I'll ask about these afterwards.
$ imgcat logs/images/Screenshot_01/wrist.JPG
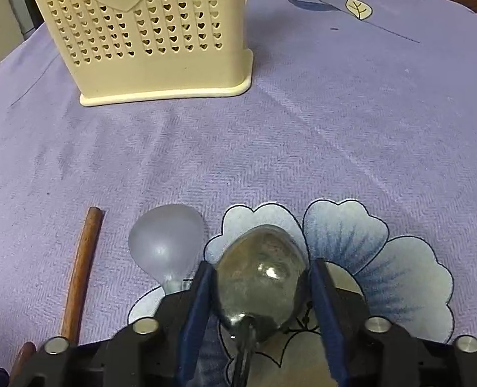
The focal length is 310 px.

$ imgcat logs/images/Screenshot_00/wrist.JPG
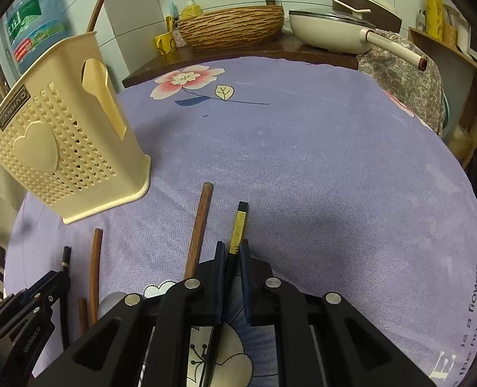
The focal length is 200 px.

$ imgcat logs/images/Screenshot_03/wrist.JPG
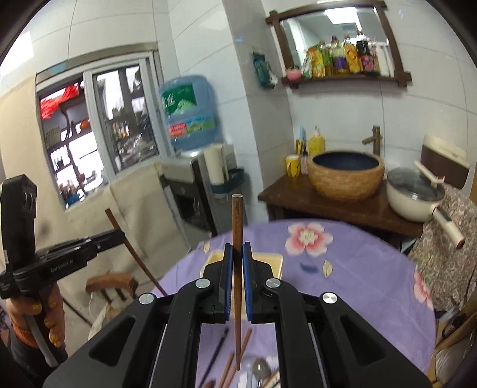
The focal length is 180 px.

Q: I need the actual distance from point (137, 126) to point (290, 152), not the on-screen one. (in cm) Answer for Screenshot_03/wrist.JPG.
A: 97.9
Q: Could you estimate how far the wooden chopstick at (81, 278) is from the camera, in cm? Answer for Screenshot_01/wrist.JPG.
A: 13.0
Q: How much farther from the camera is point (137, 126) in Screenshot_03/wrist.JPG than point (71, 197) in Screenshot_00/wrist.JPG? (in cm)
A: 81.1
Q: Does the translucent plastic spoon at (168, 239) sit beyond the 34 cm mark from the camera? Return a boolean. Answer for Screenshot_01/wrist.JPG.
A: false
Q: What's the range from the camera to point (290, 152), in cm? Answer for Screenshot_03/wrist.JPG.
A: 109.5
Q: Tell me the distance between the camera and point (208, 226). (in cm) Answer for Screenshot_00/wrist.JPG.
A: 14.3
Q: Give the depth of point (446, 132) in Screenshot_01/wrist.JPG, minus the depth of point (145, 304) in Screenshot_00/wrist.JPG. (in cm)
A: 10.2
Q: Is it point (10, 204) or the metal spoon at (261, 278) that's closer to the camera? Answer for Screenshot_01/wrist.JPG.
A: metal spoon at (261, 278)
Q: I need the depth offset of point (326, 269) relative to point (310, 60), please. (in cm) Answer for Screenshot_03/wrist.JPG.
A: -28.2
